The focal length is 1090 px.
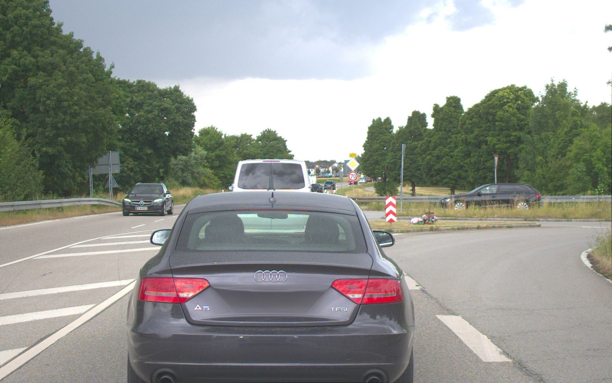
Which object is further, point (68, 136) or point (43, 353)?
point (68, 136)

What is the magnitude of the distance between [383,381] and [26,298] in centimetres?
873

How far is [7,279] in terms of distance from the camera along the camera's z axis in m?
16.2

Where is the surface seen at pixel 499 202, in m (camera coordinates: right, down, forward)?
(8.36, 0.63, 46.60)

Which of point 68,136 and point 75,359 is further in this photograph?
point 68,136

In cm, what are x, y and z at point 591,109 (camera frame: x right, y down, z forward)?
(1957, -527, 7426)

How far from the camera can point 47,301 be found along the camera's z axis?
1346 cm

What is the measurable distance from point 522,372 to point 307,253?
274cm

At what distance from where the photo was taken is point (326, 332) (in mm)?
6042

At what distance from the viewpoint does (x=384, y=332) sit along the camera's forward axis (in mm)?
6133

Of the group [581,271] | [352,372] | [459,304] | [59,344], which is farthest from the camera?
[581,271]

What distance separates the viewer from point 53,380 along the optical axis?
8111mm

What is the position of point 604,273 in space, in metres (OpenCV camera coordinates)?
(5.09, 1.43, 18.48)

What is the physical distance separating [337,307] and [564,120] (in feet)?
239

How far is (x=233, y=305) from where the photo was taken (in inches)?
242

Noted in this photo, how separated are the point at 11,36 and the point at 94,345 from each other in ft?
164

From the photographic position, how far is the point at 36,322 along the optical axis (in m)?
11.4

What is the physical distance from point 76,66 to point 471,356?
50.4 meters

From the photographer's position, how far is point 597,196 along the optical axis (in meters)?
53.2

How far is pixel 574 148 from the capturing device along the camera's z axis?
6773 cm

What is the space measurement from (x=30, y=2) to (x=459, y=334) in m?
52.2

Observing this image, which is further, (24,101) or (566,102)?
(566,102)

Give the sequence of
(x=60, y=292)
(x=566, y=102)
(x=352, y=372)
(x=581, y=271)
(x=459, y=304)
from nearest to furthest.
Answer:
1. (x=352, y=372)
2. (x=459, y=304)
3. (x=60, y=292)
4. (x=581, y=271)
5. (x=566, y=102)
